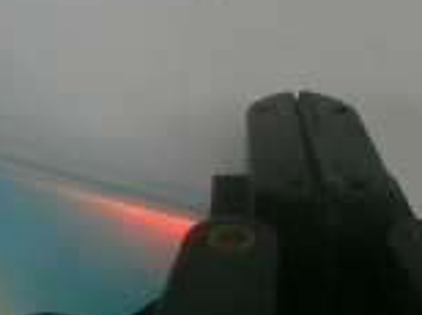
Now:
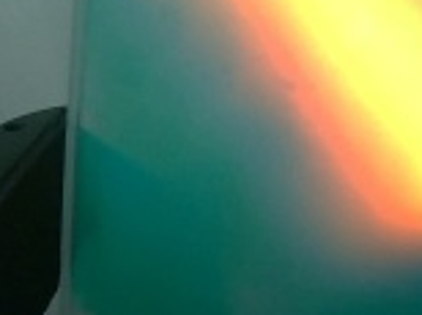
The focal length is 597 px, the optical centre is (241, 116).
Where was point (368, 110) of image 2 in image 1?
out of view
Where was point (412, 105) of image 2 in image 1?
out of view
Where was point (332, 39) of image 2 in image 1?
out of view
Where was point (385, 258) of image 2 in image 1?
out of view
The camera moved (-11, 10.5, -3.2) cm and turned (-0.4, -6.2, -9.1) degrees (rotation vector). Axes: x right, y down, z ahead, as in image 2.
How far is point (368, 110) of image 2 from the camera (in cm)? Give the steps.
Same point in image 1: out of view, so can't triangulate
Estimated depth ≈ 8.2 cm
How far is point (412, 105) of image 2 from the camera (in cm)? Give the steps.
Same point in image 1: out of view, so can't triangulate
Estimated depth ≈ 8.2 cm
